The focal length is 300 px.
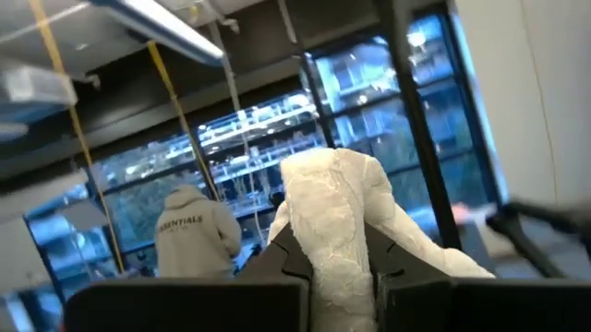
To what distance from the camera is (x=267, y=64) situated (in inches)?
105.19

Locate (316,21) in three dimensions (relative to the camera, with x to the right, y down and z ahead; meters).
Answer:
(0.159, -1.314, 2.647)

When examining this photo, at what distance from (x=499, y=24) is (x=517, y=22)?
124 mm

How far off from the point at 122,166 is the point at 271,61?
180.4 centimetres

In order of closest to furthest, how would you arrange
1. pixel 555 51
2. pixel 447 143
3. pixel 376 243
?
pixel 376 243 < pixel 555 51 < pixel 447 143

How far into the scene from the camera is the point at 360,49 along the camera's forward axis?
2711 millimetres

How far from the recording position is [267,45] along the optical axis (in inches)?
104.68

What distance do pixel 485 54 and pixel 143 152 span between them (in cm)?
307.3

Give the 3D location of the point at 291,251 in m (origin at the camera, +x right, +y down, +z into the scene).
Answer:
(-0.002, 0.019, 0.071)

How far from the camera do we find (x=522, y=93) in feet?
7.19

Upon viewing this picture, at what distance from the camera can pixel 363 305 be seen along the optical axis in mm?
63

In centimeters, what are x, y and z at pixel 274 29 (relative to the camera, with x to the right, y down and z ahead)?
(-21.0, -124.7, 264.5)

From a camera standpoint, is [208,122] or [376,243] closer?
[376,243]

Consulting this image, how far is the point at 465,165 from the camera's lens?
2636 mm

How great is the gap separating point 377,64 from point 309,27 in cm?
69.3

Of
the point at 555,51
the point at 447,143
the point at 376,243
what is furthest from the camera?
the point at 447,143

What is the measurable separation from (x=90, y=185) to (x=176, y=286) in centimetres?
362.2

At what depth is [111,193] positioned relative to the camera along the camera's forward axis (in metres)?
3.00

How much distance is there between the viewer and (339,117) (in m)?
2.79

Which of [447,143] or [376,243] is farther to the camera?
[447,143]

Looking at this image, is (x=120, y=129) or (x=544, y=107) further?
(x=120, y=129)

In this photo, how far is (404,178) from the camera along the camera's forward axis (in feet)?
9.24

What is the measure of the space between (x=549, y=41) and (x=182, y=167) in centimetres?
317.1
